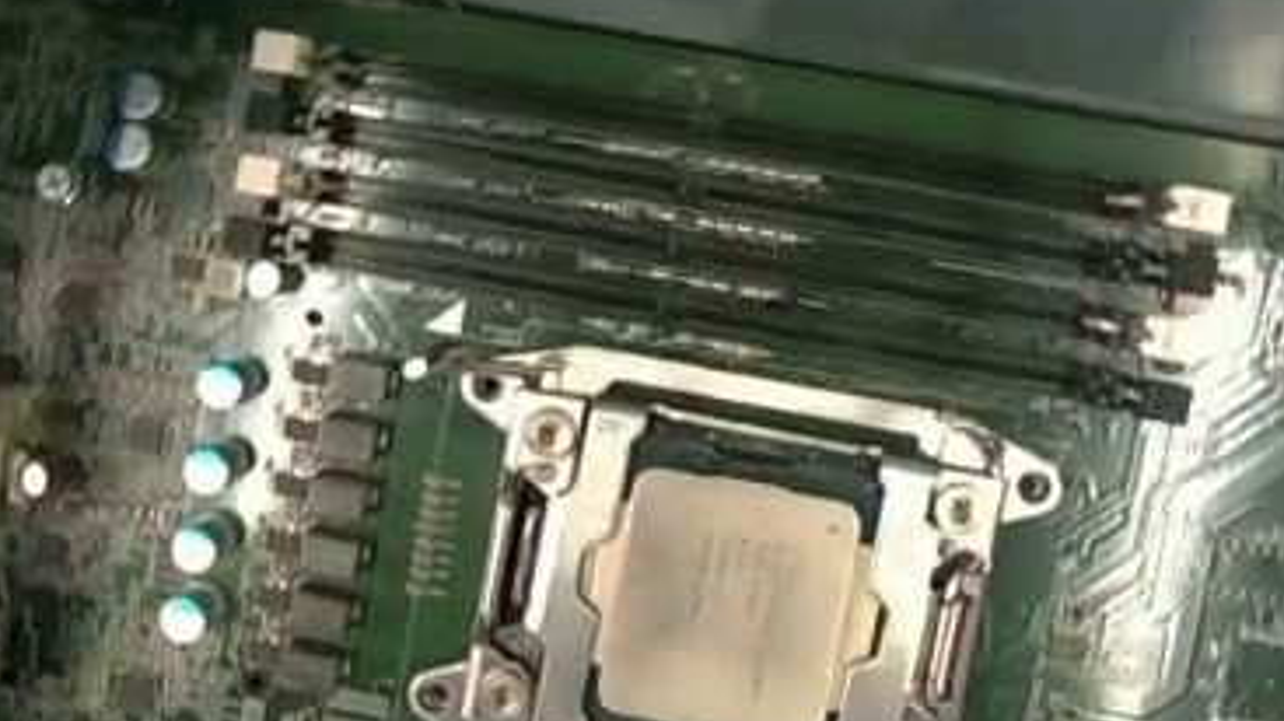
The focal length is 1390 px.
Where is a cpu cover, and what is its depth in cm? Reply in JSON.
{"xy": [582, 628], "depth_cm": 23.4}
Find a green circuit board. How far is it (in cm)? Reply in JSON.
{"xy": [1205, 614], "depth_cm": 23.3}
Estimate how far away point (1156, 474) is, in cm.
23.3
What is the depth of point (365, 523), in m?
0.243
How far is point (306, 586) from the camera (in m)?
0.241
